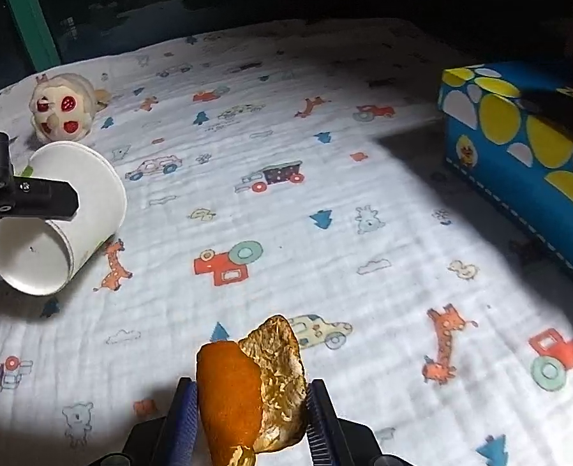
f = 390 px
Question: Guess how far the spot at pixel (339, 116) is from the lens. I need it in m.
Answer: 0.380 m

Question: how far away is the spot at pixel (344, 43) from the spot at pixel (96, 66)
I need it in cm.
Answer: 39.1 cm

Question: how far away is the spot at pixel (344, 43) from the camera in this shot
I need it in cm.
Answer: 56.4 cm

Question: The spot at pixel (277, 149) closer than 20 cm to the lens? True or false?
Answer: False

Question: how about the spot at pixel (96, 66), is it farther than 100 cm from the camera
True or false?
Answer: False

